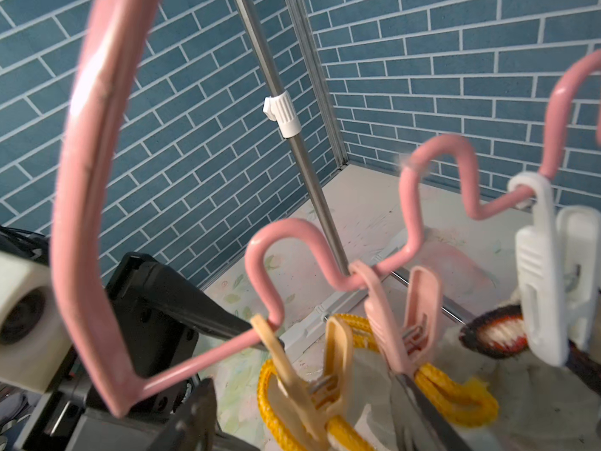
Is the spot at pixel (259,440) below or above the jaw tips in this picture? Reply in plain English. The spot at pixel (259,440) appears below the jaw tips in the picture.
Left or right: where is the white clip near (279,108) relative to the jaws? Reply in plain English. My answer: left.
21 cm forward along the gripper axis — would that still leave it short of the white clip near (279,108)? yep
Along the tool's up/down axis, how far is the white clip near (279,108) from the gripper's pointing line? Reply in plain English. 4.5 cm up.
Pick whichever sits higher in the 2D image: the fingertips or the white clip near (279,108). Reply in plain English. In the 2D image, the white clip near (279,108) appears higher than the fingertips.
